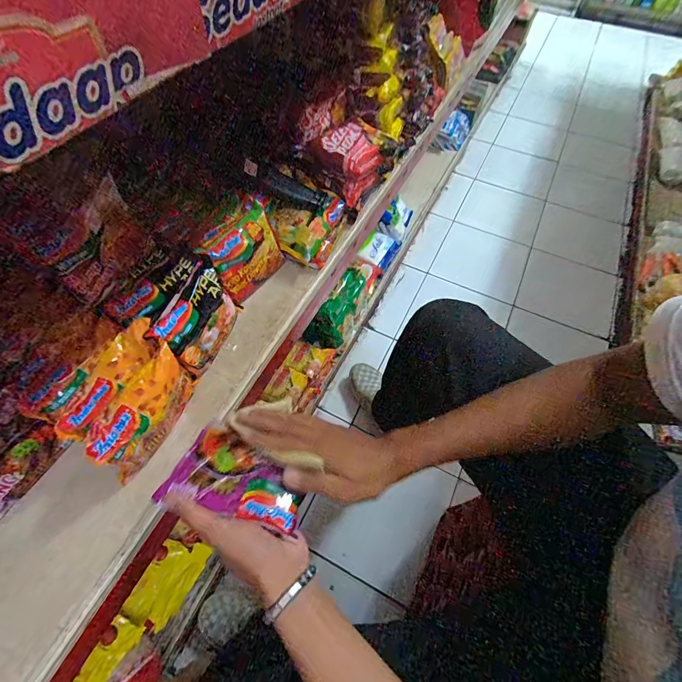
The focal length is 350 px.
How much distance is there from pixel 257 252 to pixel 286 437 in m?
0.29

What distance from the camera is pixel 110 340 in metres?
0.43

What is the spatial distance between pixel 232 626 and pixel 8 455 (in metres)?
0.57

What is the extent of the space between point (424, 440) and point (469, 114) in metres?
1.62

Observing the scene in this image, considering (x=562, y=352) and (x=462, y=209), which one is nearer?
(x=562, y=352)

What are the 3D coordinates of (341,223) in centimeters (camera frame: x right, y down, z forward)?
(0.0, -20.6, 61.8)

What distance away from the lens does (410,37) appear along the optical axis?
638 mm

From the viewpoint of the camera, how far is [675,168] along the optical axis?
1.52 metres

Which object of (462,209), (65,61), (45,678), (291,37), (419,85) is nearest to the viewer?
(65,61)

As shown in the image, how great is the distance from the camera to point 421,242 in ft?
4.71

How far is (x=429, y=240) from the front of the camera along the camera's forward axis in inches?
56.46

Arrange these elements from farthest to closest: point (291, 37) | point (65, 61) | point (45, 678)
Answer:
point (291, 37)
point (45, 678)
point (65, 61)

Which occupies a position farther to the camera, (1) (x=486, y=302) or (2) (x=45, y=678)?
(1) (x=486, y=302)

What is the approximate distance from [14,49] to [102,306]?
1.121ft

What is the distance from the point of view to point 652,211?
143.8cm

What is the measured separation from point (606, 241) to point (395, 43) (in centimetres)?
134.3

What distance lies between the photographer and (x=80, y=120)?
0.542ft

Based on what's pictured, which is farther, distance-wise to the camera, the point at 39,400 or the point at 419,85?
the point at 419,85

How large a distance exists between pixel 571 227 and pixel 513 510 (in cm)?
153.7

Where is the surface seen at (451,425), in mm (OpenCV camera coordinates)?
(125, 96, 401)

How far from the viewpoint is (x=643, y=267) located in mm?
1208

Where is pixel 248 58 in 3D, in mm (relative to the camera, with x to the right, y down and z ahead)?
(-135, -408, 507)

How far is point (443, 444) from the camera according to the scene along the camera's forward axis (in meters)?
0.39
